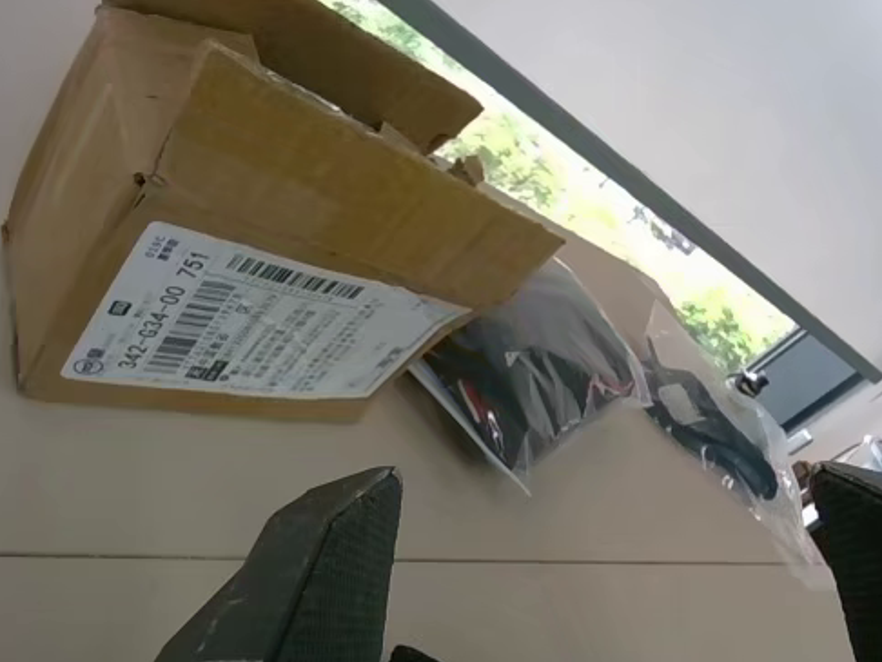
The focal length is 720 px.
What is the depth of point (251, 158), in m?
0.18
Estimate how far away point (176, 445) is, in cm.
25.4
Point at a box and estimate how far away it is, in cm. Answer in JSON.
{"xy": [233, 269], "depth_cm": 21.3}
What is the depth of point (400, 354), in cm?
30.0
